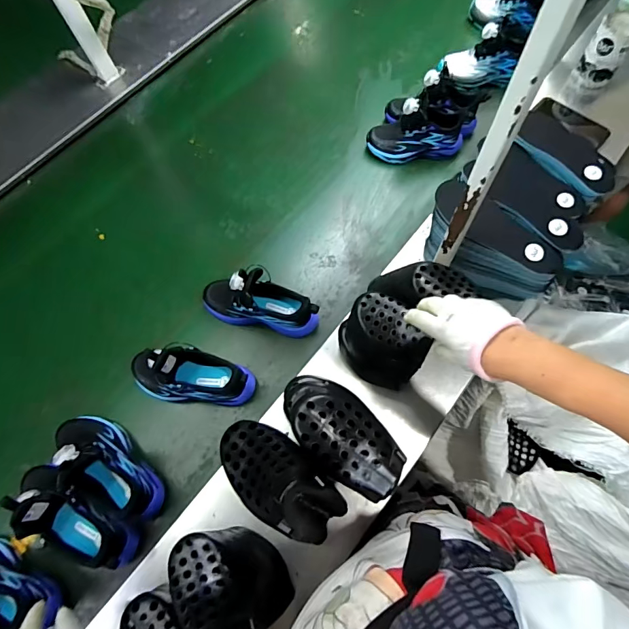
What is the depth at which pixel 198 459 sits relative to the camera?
0.66 m

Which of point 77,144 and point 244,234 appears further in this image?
point 77,144

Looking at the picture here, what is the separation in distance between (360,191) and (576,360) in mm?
603

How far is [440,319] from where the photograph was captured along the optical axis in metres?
0.44

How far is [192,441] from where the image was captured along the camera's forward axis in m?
0.67

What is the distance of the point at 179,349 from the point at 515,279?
1.848 ft

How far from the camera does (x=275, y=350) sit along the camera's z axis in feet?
2.42

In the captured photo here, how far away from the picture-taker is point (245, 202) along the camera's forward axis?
855 mm

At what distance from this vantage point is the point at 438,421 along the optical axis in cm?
64.3

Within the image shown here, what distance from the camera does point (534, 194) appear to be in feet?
2.31

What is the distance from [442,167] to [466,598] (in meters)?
0.82

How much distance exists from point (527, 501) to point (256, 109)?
105.7cm

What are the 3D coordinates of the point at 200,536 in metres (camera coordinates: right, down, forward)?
(-0.139, 0.272, 0.475)

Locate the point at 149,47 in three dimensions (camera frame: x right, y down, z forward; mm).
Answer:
(-429, -695, 1038)

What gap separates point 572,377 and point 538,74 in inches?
10.36

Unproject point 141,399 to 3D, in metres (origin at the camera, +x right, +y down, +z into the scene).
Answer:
(-0.312, 0.155, 0.713)

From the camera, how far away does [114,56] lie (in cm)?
101.4

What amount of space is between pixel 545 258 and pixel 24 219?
1.06 m

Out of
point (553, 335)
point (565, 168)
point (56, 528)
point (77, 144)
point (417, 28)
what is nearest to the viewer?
point (56, 528)

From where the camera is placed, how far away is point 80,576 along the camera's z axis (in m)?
0.61

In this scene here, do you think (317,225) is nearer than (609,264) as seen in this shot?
Yes

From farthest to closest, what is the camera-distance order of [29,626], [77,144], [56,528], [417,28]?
1. [417,28]
2. [77,144]
3. [56,528]
4. [29,626]

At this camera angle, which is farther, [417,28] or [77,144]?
[417,28]
